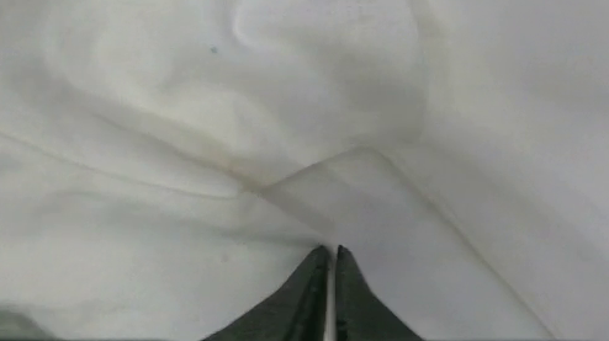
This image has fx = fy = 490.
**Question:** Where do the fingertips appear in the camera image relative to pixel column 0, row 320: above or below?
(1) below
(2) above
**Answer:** (2) above

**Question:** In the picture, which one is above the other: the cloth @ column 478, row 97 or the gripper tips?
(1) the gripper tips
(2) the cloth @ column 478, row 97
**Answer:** (2) the cloth @ column 478, row 97

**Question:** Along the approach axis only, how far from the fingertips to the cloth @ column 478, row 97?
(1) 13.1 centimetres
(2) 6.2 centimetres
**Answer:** (2) 6.2 centimetres

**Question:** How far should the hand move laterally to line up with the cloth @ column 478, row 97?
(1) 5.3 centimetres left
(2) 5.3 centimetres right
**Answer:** (2) 5.3 centimetres right

